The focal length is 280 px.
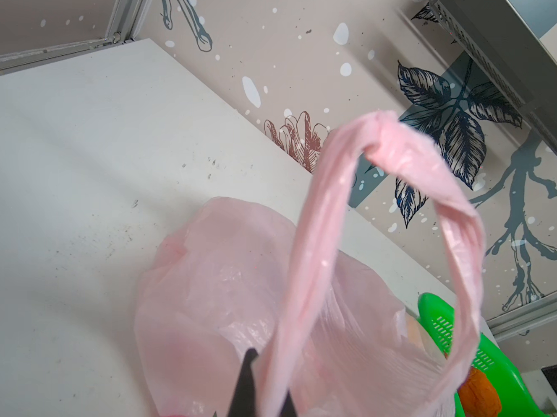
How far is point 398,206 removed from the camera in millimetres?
735

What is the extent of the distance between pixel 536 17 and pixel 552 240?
0.50m

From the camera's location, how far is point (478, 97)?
0.59 m

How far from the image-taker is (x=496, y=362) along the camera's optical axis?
1.549ft

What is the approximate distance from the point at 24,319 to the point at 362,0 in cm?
63.1

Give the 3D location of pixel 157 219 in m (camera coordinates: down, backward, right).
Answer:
(0.011, -0.307, -0.136)

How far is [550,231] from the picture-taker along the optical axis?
0.73 metres

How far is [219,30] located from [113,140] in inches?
13.69

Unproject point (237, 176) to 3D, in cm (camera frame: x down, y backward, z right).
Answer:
(-5.1, -46.6, -7.0)

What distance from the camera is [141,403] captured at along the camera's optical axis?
0.668 ft

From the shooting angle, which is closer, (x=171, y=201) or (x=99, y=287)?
(x=99, y=287)

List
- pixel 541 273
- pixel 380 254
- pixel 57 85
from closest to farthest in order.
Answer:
pixel 57 85 < pixel 380 254 < pixel 541 273

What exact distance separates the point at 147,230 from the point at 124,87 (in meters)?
0.24

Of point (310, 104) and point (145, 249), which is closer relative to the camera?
point (145, 249)

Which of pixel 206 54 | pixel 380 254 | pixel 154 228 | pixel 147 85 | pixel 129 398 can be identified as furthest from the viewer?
pixel 380 254

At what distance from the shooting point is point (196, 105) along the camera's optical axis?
20.19 inches

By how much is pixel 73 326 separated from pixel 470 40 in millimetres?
554

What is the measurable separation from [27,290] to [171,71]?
17.74 inches

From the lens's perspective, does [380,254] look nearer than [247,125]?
No

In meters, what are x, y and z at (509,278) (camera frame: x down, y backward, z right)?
(0.174, -0.817, 0.619)

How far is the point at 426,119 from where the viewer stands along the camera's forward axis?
2.041ft

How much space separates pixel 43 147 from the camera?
0.27 m

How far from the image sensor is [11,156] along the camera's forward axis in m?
0.24
